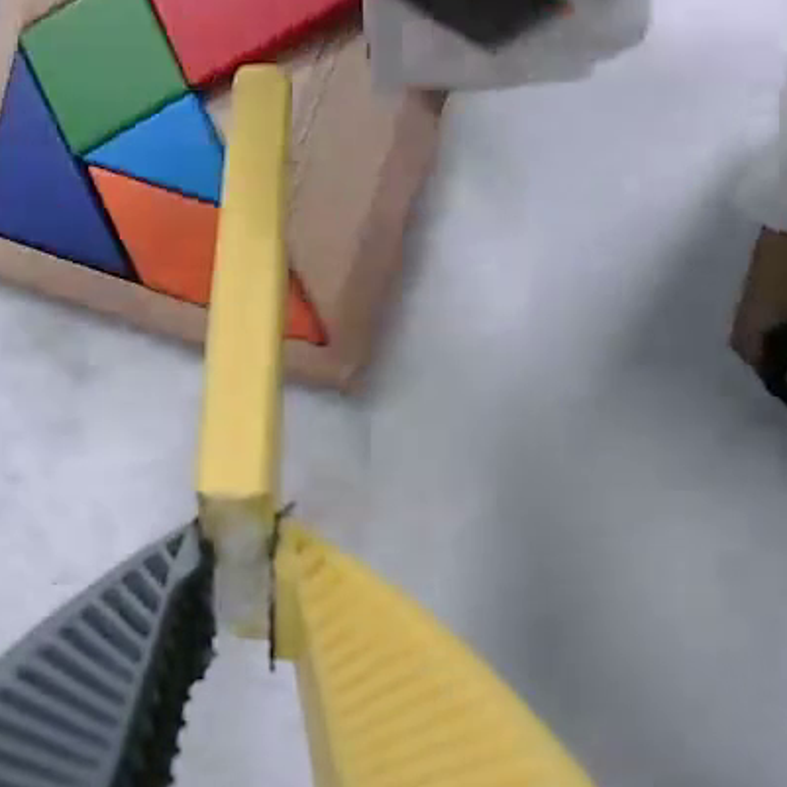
the green square grip opening	3.6 centimetres
